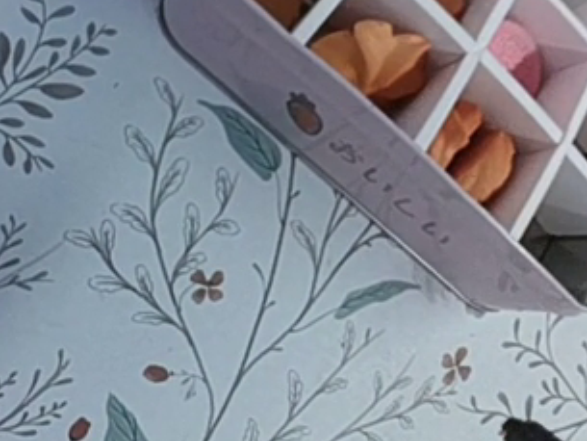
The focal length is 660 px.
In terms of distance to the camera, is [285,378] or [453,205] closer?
[453,205]

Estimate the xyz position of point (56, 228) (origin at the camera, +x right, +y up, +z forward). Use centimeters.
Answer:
(-7.4, -0.3, 19.6)

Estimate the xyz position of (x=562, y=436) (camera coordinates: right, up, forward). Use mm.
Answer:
(120, -97, 266)

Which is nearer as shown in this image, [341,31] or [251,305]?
[341,31]

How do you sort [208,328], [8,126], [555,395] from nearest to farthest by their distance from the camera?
[8,126] < [208,328] < [555,395]

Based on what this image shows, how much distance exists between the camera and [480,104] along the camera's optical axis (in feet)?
0.695

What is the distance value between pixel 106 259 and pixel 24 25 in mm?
81

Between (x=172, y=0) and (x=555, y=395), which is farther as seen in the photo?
(x=555, y=395)

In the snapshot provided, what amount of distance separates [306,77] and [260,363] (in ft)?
0.317

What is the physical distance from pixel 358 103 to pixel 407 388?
0.116m

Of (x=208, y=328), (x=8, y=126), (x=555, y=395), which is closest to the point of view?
(x=8, y=126)

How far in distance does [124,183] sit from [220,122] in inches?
1.53

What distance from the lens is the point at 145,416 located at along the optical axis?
20.2 cm

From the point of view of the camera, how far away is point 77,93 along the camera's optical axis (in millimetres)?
201

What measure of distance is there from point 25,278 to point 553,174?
0.562 ft

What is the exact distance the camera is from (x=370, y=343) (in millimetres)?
233

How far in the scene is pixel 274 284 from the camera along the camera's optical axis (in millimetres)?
221

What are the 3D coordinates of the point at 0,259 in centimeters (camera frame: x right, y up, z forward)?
(-9.0, -1.4, 18.9)

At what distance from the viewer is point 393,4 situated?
0.641 ft

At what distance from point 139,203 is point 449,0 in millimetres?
135

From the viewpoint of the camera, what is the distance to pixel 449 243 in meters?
0.215

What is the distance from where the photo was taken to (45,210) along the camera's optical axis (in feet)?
0.639

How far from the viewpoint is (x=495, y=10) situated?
20.4 cm
